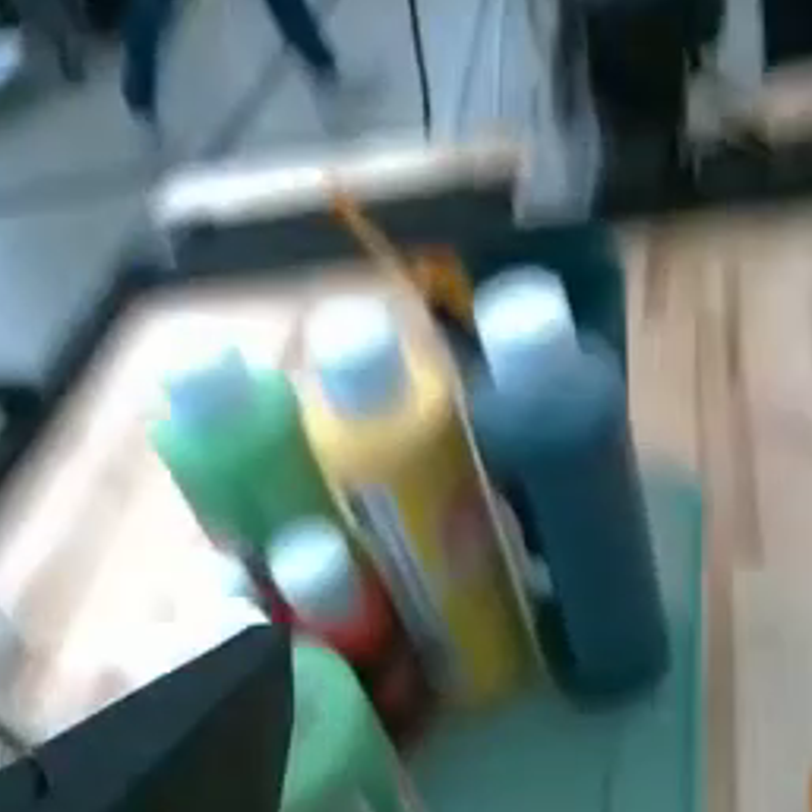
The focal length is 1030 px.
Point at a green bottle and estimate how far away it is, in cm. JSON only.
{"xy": [232, 447], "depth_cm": 33.9}
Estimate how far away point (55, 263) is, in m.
2.802
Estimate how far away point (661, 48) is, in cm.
55.1
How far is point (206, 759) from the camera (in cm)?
8.3
